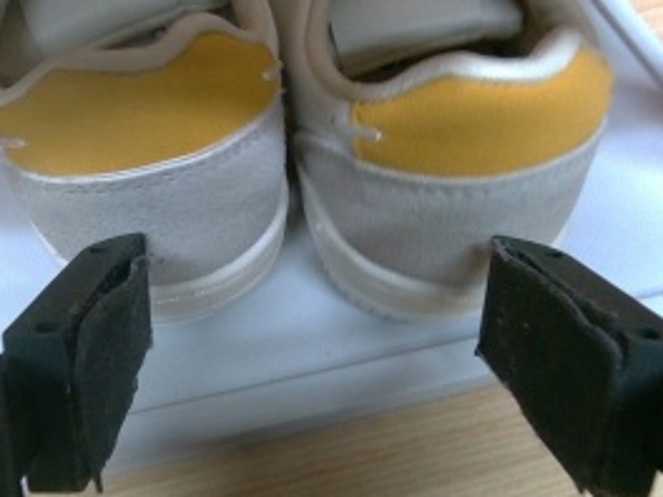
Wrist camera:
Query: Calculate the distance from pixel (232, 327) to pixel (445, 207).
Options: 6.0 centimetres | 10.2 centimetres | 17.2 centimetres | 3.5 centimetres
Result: 6.0 centimetres
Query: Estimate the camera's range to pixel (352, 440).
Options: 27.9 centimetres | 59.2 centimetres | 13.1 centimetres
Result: 13.1 centimetres
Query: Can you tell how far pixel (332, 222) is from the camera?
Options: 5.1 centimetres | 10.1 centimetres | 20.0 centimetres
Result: 10.1 centimetres
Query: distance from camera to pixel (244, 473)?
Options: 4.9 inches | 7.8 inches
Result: 4.9 inches
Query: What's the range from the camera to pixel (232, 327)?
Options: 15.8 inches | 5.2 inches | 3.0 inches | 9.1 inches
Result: 5.2 inches
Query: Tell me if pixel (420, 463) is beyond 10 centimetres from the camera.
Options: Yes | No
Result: Yes
